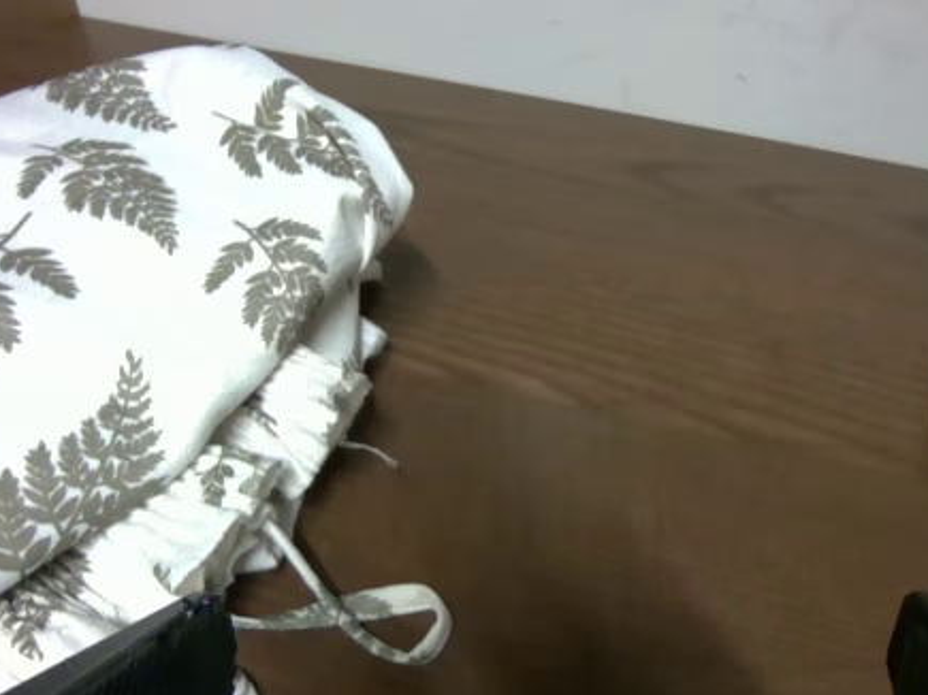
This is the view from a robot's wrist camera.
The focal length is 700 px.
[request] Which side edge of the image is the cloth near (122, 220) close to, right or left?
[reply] Left
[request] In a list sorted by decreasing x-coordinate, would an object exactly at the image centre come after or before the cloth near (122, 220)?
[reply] Before
